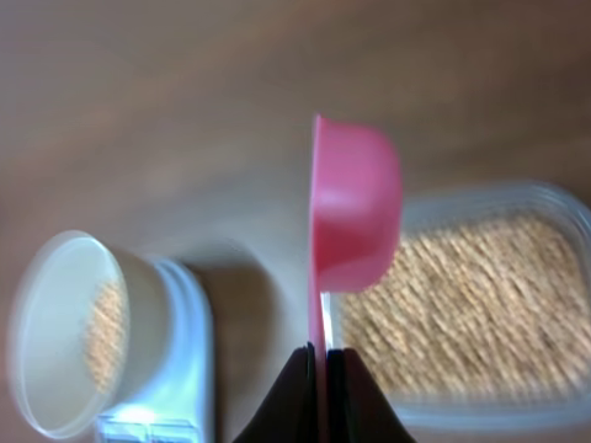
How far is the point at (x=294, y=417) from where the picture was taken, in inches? 2.4 in
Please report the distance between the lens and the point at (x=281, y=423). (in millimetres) 60 mm
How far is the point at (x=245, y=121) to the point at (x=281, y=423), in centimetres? 39.7 cm
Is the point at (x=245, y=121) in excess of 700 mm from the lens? no
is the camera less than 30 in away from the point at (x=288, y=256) yes
